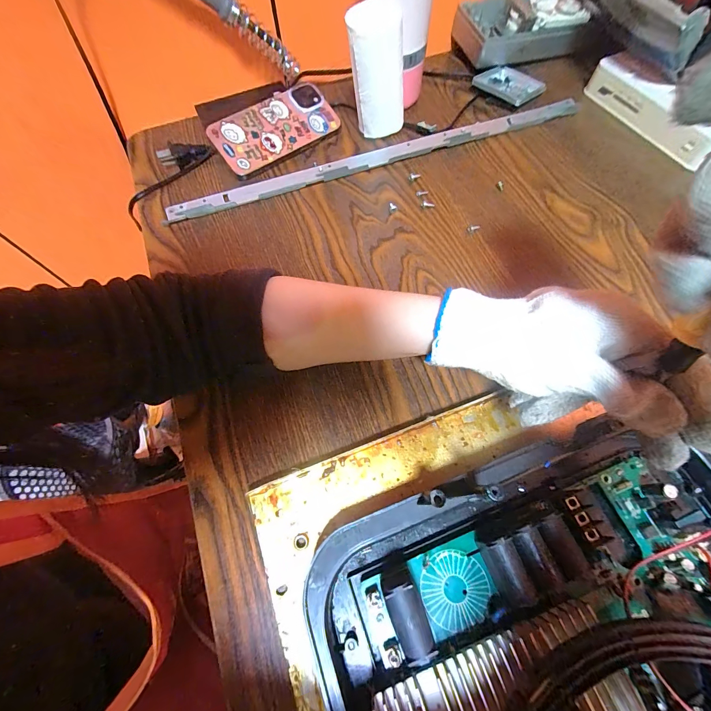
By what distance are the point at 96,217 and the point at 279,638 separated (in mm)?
643

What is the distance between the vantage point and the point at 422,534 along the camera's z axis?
22.2 cm

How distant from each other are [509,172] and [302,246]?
24.1 cm

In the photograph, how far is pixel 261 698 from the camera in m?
0.195

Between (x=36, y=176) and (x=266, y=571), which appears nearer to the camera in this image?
(x=266, y=571)

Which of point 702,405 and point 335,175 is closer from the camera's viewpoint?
point 702,405

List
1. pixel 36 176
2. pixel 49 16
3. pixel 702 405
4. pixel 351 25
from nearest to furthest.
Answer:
pixel 702 405 < pixel 351 25 < pixel 49 16 < pixel 36 176

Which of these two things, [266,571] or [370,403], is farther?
[370,403]

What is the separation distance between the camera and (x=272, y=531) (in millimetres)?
230

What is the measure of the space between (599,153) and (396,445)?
40.1cm

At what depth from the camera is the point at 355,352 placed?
23.8 centimetres

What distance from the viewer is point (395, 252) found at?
1.074ft

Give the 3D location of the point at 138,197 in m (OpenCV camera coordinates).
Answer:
(-0.241, -0.175, 0.365)

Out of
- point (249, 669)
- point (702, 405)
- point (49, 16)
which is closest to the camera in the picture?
point (702, 405)

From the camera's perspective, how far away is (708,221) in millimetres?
102

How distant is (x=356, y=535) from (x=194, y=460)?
0.451 ft

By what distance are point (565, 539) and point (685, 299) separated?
143mm

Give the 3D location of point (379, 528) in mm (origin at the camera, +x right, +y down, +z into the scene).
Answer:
(15, 110, 209)

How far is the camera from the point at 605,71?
0.381m

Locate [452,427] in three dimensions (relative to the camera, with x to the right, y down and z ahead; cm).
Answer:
(7.5, 5.6, 25.5)

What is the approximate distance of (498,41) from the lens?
1.304 ft

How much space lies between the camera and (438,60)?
44.9 centimetres

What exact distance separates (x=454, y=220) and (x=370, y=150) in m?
0.132
